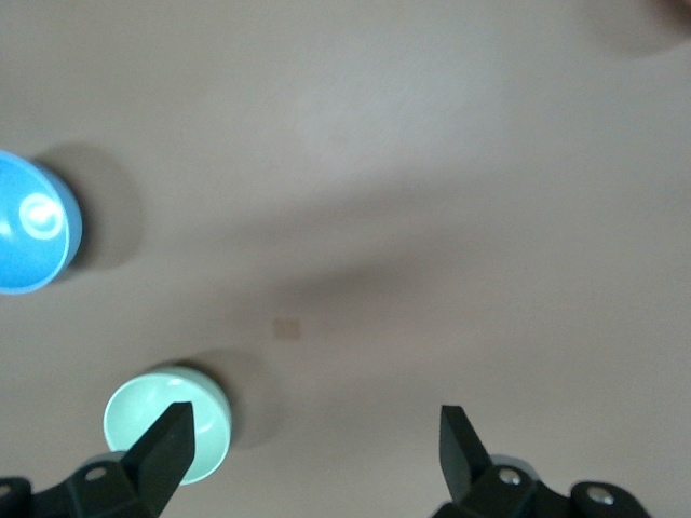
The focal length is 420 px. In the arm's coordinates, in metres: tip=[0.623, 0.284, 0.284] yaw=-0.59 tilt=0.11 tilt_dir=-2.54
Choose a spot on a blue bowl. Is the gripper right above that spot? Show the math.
Blue bowl: pixel (39, 209)
Where the gripper would land: (346, 258)
Gap right in the picture: about -0.315 m
Gap up in the picture: about 0.056 m
Picture right, in the arm's axes = (cos(yaw), sin(yaw)) = (cos(-0.59), sin(-0.59)) = (0.831, -0.556)
Picture up, in the arm's axes = (-sin(yaw), cos(yaw)) = (0.556, 0.831)
Move = gap right * picture right + gap up * picture up = -0.315 * (0.831, -0.556) + 0.056 * (0.556, 0.831) = (-0.231, 0.222) m
Target = tip + move = (0.623, 0.284) + (-0.231, 0.222) = (0.392, 0.506) m
Distance to move = sqrt((-0.231)^2 + 0.222^2) = 0.320 m
Lined up (within 0.02 m)? 0.320 >= 0.02, so no
